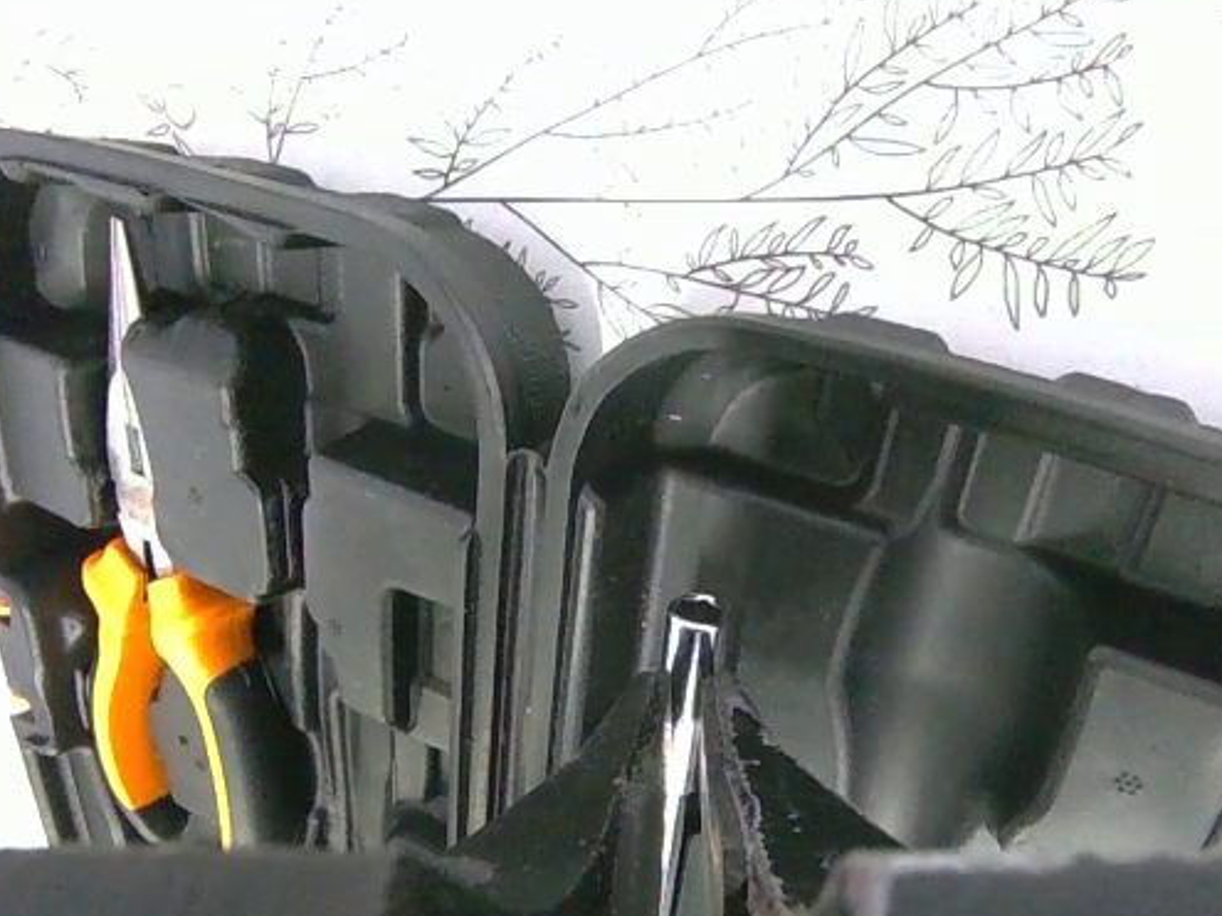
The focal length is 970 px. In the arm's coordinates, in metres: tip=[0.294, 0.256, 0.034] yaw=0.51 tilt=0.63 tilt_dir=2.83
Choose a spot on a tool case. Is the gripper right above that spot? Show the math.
Tool case: pixel (1052, 618)
Where the gripper would land: (762, 610)
Offset right in the picture: about 0.050 m
Offset up in the picture: about 0.017 m
Picture right, in the arm's axes = (cos(yaw), sin(yaw)) = (cos(0.51), sin(0.51)) = (0.873, 0.488)
Picture up, in the arm's axes = (-sin(yaw), cos(yaw)) = (-0.488, 0.873)
Move = offset right * picture right + offset up * picture up = 0.050 * (0.873, 0.488) + 0.017 * (-0.488, 0.873) = (0.035, 0.039) m
Target = tip + move = (0.294, 0.256) + (0.035, 0.039) = (0.329, 0.295) m
Distance to move = sqrt(0.035^2 + 0.039^2) = 0.052 m
Lined up (within 0.02 m)? 0.052 >= 0.02, so no
